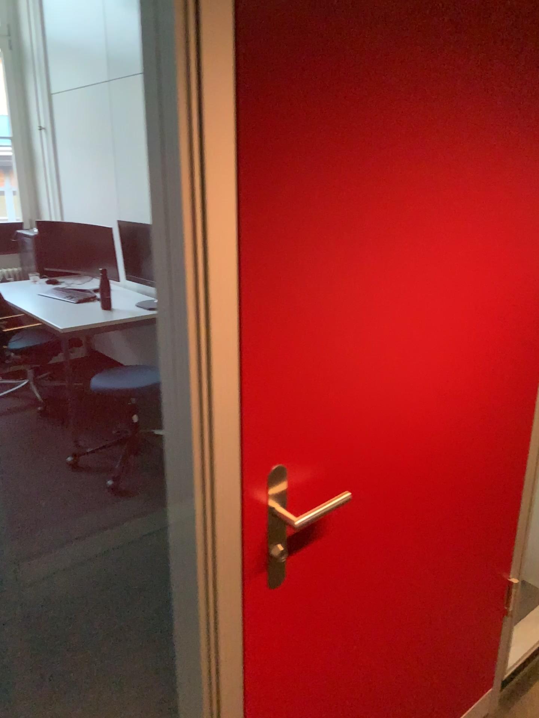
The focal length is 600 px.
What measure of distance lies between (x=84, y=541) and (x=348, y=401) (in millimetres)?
1992

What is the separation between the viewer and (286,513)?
1.01m

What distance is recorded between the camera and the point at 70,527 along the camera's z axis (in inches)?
107

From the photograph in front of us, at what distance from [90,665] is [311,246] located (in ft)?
5.75

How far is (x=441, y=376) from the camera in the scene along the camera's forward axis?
4.05 ft

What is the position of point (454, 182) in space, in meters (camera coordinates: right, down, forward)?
(0.35, -0.31, 1.10)

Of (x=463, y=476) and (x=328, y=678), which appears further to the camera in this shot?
(x=463, y=476)

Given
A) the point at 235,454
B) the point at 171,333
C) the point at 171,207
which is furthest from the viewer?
the point at 235,454

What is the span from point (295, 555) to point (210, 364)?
1.39ft

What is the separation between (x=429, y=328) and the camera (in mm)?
1166

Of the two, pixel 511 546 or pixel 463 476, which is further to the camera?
pixel 511 546

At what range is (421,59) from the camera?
0.97 m

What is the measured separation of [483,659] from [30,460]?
101 inches

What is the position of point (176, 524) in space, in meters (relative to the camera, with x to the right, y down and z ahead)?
(-0.14, 0.27, 0.91)

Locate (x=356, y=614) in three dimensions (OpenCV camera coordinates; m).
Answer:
(0.18, 0.55, 1.23)

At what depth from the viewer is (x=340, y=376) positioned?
1.02 meters

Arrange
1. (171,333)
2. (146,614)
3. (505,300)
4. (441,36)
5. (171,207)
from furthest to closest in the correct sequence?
1. (146,614)
2. (505,300)
3. (441,36)
4. (171,333)
5. (171,207)

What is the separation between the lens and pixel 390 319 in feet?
3.53

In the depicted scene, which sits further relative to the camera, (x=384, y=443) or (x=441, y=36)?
(x=384, y=443)

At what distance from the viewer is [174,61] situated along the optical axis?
2.33 feet

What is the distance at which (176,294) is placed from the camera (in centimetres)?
80

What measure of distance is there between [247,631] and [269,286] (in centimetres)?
60

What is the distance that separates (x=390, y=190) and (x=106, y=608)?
1938 millimetres
